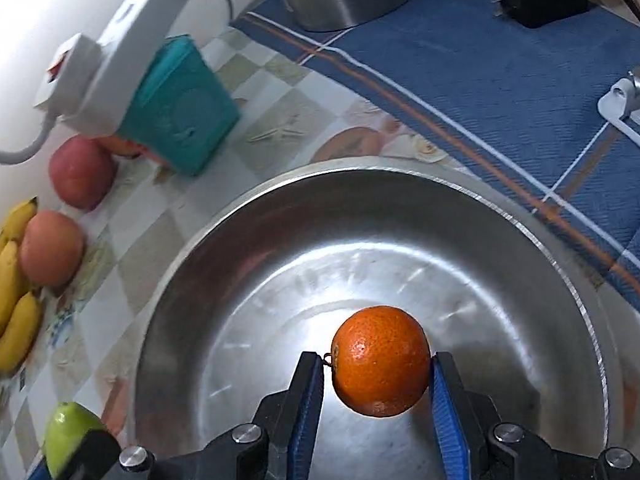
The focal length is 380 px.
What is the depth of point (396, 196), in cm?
17.8
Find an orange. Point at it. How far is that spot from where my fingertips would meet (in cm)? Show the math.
Where the fingertips would meet: at (374, 370), depth ≈ 12.9 cm
Orange: at (380, 361), depth ≈ 11.0 cm
Forward = object depth − fingertip depth = 11.0 − 12.9 = -1.9 cm
Right of the fingertips ≈ 0.2 cm
Down from the fingertips ≈ -0.8 cm
Total distance = √(forward² + right² + down²) = √((-1.9)² + 0.2² + (-0.8)²) = 2.1 cm
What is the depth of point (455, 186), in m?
0.156
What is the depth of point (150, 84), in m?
0.192
